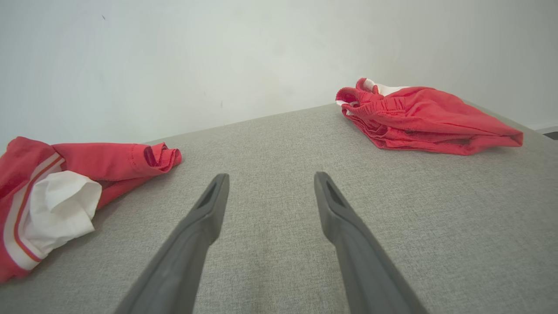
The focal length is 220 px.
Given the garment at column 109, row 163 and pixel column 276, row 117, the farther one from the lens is pixel column 276, row 117.
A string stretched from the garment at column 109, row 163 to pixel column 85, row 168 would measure 0.026 metres.
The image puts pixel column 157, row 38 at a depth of 0.471 metres.
